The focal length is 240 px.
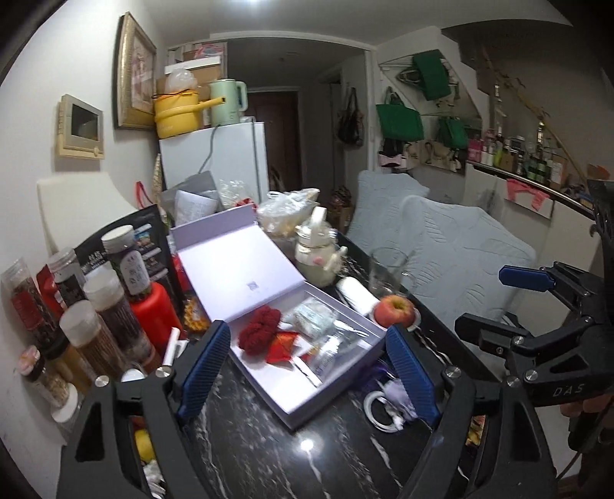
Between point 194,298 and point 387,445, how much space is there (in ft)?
1.549

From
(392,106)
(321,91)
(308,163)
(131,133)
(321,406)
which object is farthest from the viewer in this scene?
(308,163)

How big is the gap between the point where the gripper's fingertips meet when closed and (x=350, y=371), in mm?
255

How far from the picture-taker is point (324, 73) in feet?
7.718

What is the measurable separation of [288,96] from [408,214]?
3721 mm

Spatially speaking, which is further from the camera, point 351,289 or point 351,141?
point 351,141

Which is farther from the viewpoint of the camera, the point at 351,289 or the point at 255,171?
the point at 255,171

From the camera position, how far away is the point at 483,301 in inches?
17.85

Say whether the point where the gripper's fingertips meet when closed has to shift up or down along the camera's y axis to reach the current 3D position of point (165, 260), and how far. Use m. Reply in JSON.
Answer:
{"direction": "up", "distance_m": 0.034}

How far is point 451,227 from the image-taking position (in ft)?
1.870

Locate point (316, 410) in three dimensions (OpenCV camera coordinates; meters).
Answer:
(0.016, 0.234, 0.311)

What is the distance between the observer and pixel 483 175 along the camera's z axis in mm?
1258

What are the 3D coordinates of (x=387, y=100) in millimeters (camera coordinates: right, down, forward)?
(728, -1432, 1672)

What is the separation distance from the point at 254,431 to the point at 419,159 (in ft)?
8.277

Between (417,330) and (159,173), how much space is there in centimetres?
89.3

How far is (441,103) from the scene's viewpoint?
182.3 cm

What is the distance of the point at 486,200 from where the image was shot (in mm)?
1281

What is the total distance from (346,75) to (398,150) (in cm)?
107.0

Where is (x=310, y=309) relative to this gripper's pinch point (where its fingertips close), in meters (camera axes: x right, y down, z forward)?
(0.009, 0.062, 0.322)

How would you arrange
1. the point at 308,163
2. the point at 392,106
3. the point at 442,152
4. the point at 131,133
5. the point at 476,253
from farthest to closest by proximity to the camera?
the point at 308,163 > the point at 442,152 > the point at 392,106 > the point at 131,133 > the point at 476,253

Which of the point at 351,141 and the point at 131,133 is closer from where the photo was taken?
the point at 131,133

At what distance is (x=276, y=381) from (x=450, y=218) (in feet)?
1.986

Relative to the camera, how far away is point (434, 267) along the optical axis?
0.595 meters

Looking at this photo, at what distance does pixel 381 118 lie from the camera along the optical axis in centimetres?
164.1

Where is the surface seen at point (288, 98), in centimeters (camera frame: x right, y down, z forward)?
(-28.8, -270.7, 327.9)

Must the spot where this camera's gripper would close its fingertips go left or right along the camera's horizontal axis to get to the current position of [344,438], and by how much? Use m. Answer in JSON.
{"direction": "right", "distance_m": 0.057}

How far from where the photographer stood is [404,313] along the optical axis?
0.387 m
